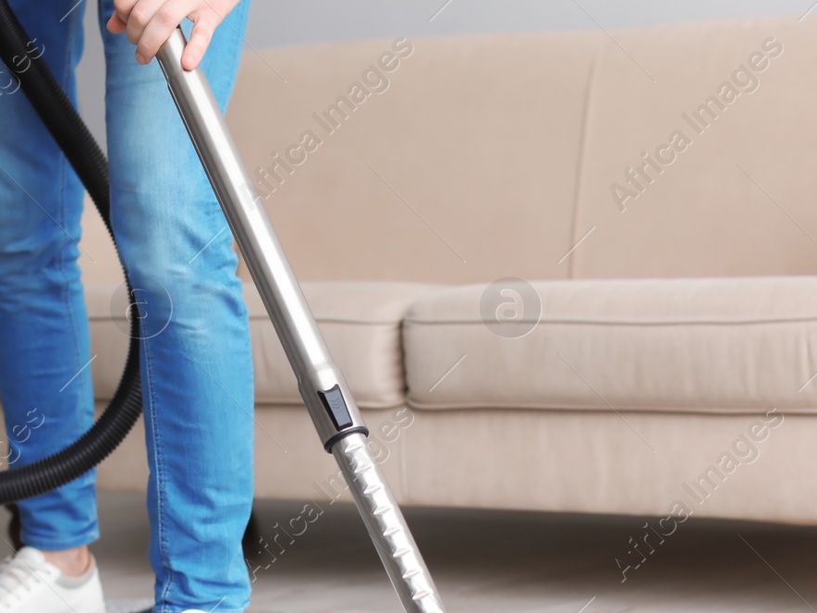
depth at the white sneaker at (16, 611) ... 2815 mm
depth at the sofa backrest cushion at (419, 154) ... 3902 mm
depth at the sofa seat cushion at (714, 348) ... 2982 mm
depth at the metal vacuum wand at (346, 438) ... 2106 mm
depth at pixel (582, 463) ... 3113 mm
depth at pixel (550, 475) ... 3143 mm
